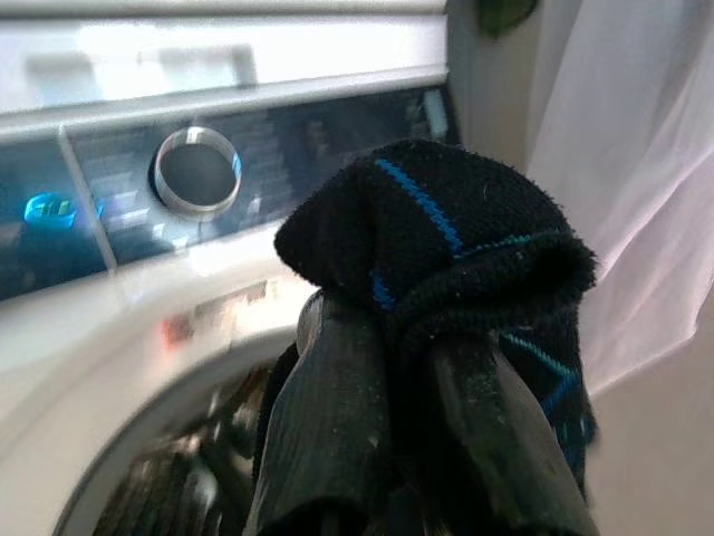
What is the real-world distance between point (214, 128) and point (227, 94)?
2.5 centimetres

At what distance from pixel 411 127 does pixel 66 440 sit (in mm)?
341

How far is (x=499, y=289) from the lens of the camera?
0.213 ft

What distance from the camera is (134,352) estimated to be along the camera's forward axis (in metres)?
0.29

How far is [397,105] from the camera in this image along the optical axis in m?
0.38

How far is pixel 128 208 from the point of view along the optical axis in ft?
0.90

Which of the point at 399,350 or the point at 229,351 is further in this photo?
the point at 229,351

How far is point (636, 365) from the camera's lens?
15.10 inches

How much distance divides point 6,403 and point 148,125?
0.18 meters

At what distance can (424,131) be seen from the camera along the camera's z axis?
1.322ft

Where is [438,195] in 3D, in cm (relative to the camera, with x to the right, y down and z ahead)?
(1.2, -1.0, 6.8)

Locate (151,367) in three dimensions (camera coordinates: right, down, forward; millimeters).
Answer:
(-141, 69, 300)

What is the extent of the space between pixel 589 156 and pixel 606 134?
0.02 m

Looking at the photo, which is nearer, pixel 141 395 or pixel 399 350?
pixel 399 350

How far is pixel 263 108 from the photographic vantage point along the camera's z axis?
1.018ft

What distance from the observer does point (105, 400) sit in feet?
0.94

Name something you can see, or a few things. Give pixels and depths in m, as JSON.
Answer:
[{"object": "black sock", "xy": [446, 239], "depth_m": 0.066}]

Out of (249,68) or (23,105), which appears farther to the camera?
(249,68)
